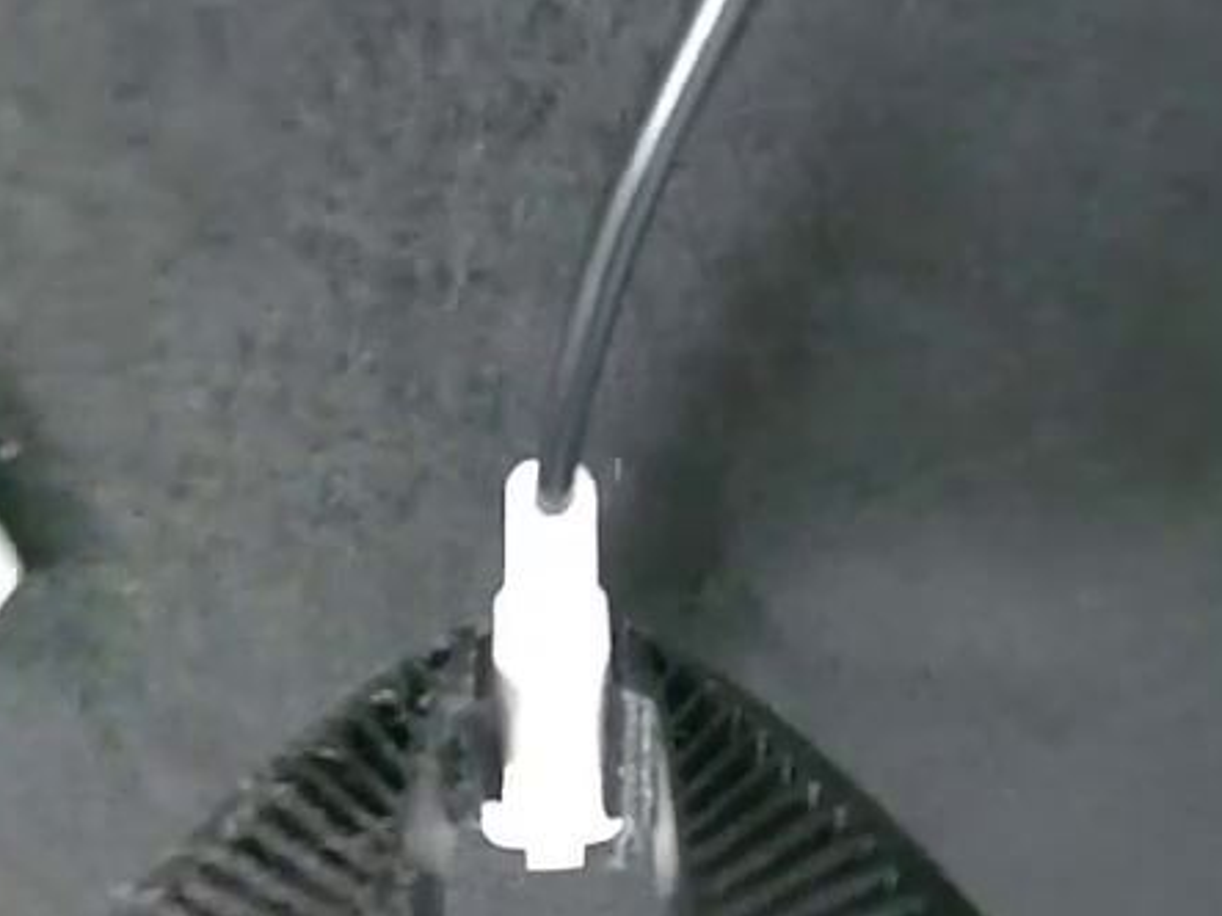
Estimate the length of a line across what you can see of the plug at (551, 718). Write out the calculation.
Actual size ≈ 3.5 cm
Endpoints: (551, 514), (551, 870)
Size in the image = 870 - 514 = 356 px
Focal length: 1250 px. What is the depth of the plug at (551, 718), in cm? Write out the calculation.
Depth = focal length × actual size / size in the image = 1250 × 3.5 / 356 = 12.3 cm
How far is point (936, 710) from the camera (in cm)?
14.9
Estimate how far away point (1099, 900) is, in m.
0.165
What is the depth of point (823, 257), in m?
0.120
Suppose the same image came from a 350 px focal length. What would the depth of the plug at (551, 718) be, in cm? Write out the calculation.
Depth = focal length × actual size / size in the image = 350 × 3.5 / 356 = 3.4 cm
